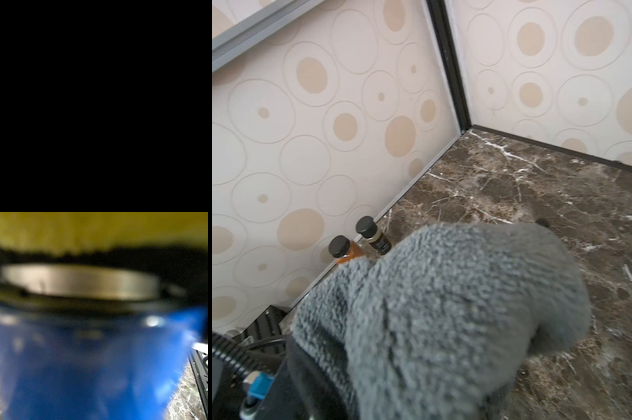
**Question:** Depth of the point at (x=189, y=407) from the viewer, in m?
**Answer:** about 0.383 m

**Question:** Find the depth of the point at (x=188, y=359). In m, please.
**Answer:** about 0.603 m

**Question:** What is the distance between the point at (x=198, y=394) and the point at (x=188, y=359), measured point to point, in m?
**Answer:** about 0.187 m

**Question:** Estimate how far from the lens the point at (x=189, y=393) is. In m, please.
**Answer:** about 0.427 m

